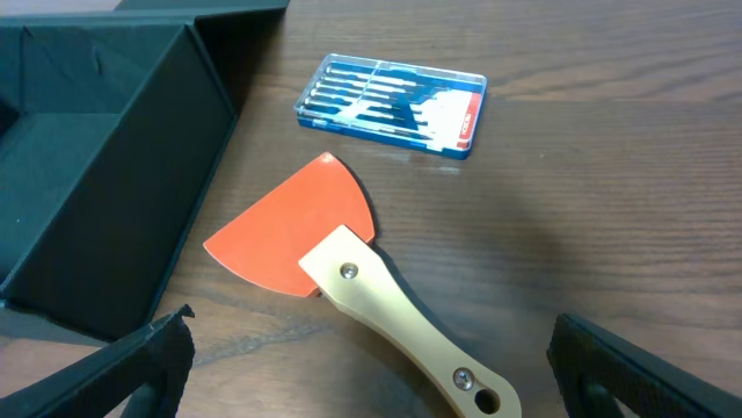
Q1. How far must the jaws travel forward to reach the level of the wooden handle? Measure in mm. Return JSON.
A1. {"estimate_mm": 100}

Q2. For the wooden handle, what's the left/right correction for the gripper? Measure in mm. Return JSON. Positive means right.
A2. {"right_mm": -10}

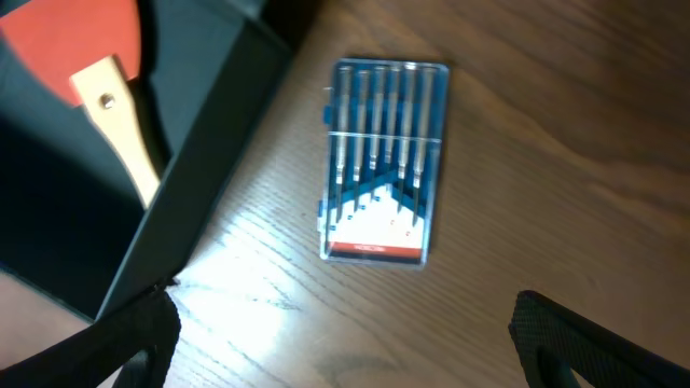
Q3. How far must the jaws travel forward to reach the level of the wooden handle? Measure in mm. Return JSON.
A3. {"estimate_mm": 164}

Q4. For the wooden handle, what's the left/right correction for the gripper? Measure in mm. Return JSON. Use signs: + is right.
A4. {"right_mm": -160}

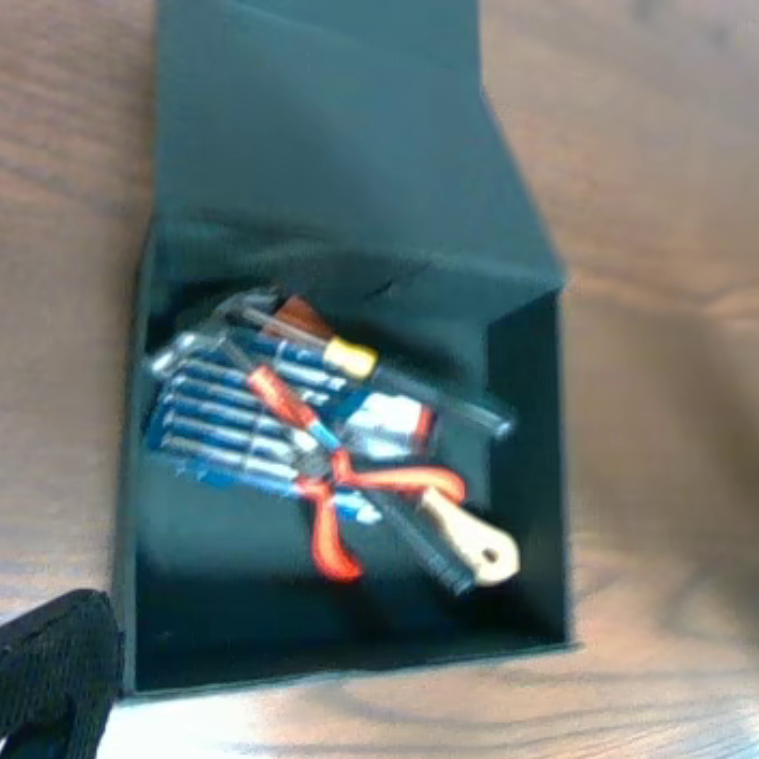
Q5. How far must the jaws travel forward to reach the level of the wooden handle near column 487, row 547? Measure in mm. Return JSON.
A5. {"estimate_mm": 217}

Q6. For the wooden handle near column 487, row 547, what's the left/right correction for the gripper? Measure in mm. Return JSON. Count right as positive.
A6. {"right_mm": 11}

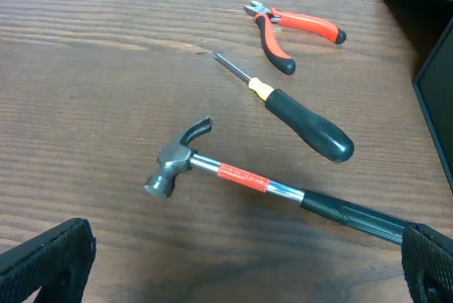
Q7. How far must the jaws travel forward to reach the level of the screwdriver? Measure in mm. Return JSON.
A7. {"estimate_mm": 136}

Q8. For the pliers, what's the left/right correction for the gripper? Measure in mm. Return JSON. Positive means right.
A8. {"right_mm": 19}

